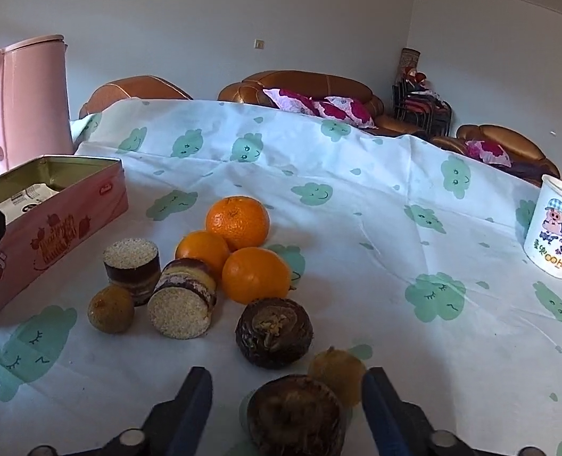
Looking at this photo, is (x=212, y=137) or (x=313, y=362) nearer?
(x=313, y=362)

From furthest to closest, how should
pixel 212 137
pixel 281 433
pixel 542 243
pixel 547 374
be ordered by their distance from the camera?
pixel 212 137 → pixel 542 243 → pixel 547 374 → pixel 281 433

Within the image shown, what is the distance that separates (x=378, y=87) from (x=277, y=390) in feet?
14.697

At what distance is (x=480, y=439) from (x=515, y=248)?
0.939 ft

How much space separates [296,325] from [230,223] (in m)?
0.097

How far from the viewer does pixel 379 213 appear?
0.330 metres

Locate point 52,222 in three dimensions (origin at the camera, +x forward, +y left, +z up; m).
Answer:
(0.202, 0.170, 0.013)

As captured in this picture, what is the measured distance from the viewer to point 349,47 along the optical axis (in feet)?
11.079

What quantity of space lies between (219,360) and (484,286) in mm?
218

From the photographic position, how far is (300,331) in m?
0.150

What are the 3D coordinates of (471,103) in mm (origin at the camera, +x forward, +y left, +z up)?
(3548, -2425, 1746)

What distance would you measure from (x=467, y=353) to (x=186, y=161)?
38.7 cm

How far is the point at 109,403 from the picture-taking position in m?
0.118

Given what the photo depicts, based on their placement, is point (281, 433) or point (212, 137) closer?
point (281, 433)

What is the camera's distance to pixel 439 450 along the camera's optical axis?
0.189ft

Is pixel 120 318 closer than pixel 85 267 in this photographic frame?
Yes

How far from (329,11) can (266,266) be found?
375.6 cm

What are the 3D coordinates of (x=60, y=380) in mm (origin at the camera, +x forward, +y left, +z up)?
(122, 111, -69)

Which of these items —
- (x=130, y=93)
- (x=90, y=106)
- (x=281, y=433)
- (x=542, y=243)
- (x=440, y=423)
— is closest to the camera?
(x=281, y=433)

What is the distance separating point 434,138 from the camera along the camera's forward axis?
10.949ft

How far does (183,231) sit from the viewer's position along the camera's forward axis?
25.1 cm

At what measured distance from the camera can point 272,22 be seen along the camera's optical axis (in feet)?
8.810

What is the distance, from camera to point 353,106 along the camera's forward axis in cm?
304.5
